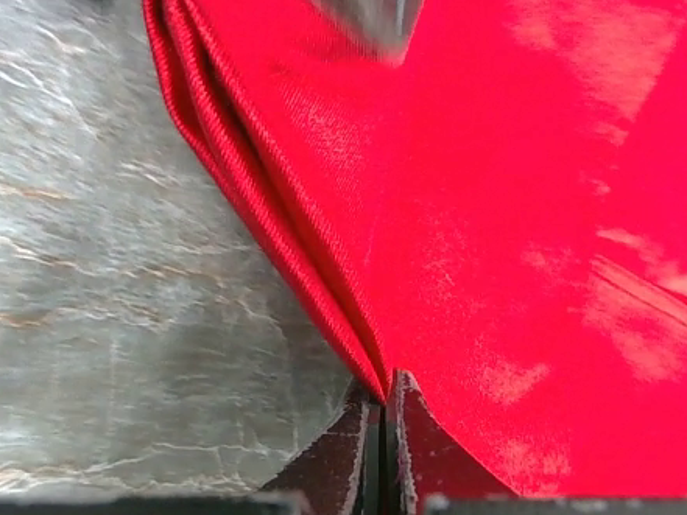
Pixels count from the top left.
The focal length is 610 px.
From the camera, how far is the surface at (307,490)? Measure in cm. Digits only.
7.7
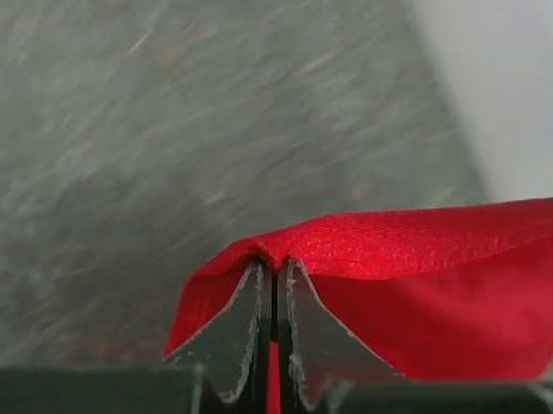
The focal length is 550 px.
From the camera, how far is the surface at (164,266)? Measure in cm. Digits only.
51.8
